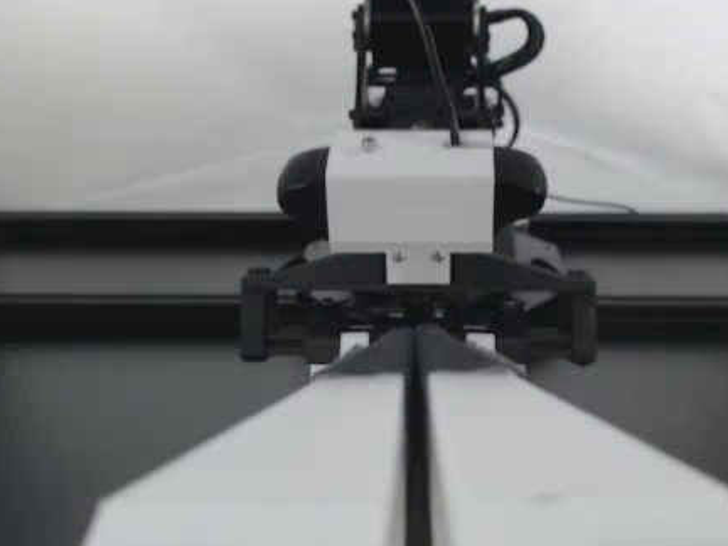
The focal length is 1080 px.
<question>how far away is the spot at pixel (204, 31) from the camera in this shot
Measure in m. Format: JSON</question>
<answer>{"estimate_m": 0.937}</answer>
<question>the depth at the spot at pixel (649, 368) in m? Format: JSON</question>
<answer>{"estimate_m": 0.726}</answer>
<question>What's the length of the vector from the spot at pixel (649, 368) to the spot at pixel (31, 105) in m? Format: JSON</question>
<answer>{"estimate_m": 0.580}</answer>
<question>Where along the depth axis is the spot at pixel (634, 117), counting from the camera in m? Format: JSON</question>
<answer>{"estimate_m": 0.945}</answer>
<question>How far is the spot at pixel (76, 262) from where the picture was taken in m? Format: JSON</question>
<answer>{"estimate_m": 0.907}</answer>
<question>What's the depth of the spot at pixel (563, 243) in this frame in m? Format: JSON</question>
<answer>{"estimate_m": 0.910}</answer>
